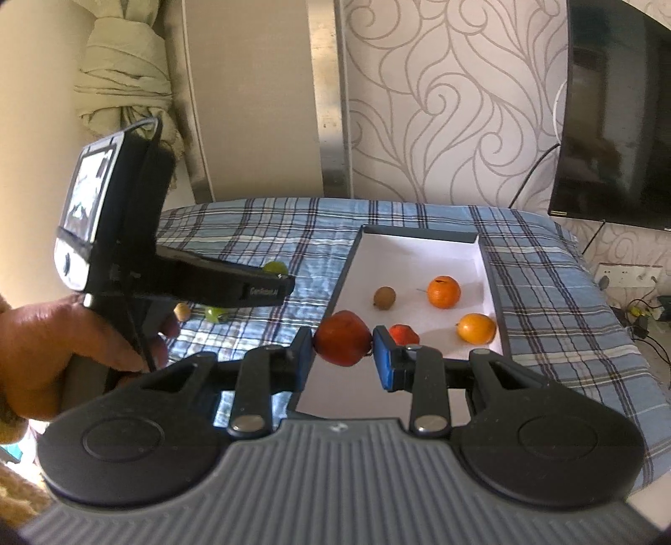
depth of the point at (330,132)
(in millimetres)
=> 578 mm
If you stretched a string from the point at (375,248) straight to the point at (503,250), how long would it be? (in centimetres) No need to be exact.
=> 20 cm
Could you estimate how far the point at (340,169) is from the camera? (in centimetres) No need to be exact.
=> 62 cm
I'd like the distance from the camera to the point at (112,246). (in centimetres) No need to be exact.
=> 11 cm
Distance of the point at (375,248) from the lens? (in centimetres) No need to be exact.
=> 44 cm
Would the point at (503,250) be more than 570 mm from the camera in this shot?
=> No
